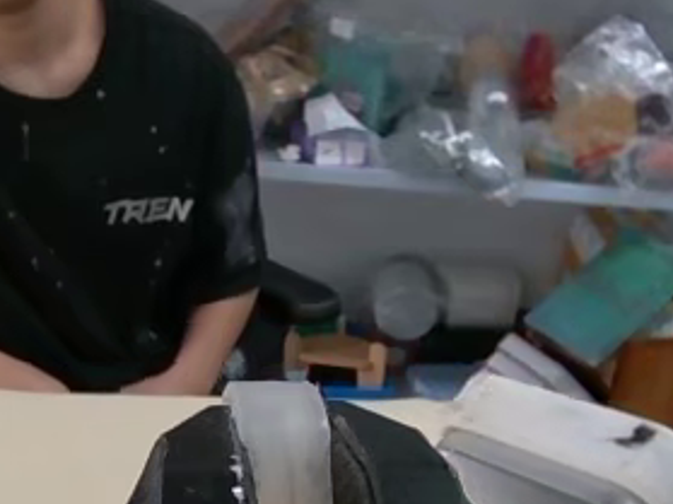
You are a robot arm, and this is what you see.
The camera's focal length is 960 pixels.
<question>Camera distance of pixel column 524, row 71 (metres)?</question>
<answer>1.77 m</answer>
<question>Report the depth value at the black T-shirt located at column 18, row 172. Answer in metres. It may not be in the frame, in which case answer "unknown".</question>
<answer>0.84 m</answer>
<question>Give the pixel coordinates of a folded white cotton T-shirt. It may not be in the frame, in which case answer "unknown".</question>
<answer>unknown</answer>
